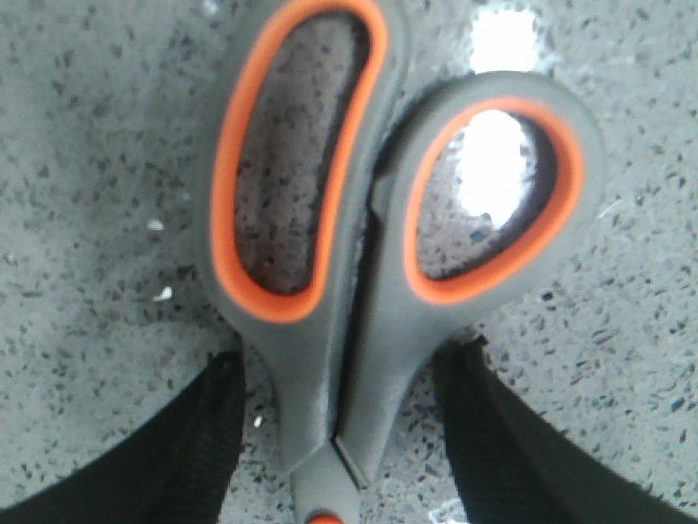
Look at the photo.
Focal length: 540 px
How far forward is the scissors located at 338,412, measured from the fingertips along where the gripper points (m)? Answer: 0.006m.
